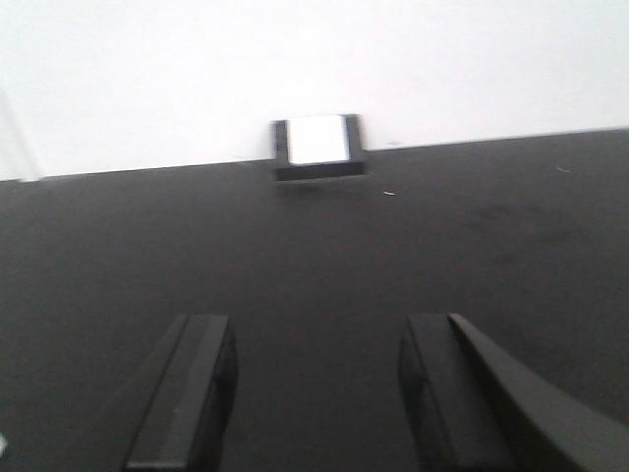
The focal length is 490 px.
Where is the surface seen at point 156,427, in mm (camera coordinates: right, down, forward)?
(-25, 33, 78)

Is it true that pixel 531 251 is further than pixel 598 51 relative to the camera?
No

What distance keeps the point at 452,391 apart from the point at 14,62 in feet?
2.832

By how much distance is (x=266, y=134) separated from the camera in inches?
32.25

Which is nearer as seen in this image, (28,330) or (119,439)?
(119,439)

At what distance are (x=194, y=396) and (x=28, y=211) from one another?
0.784m

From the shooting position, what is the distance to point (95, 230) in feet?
2.264

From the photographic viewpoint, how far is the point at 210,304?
53.4cm

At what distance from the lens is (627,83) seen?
769 millimetres

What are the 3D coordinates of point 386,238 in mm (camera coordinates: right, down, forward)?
(91, 22, 609)

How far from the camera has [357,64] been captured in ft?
2.479

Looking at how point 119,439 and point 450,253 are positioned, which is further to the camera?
point 450,253

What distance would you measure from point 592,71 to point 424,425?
0.829m

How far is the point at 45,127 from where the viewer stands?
31.80 inches

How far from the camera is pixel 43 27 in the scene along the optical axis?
72.2 cm

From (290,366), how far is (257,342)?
0.151 ft

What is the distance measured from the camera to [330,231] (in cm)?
63.5

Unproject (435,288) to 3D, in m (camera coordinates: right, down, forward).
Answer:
(0.131, 0.073, 0.523)

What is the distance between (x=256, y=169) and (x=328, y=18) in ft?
0.852

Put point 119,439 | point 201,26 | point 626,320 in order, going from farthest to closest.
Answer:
point 201,26
point 626,320
point 119,439

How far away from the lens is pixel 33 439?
0.410 meters

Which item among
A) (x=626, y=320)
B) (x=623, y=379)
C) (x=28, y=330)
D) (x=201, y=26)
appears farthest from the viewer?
(x=201, y=26)

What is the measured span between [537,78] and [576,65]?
5.9 centimetres
